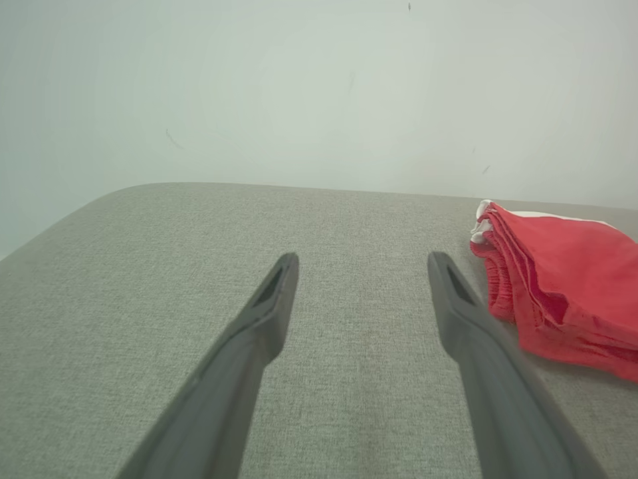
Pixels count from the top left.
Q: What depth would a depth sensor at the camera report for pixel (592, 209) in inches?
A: around 17.3 inches
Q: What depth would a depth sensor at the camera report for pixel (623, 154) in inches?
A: around 22.2 inches
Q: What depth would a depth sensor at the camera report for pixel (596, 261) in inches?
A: around 9.4 inches
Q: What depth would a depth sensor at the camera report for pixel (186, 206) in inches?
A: around 16.3 inches
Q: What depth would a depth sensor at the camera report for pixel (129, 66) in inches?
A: around 22.9 inches
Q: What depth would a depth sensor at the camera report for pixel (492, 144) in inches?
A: around 23.0 inches
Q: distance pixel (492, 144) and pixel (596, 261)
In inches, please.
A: around 16.3 inches
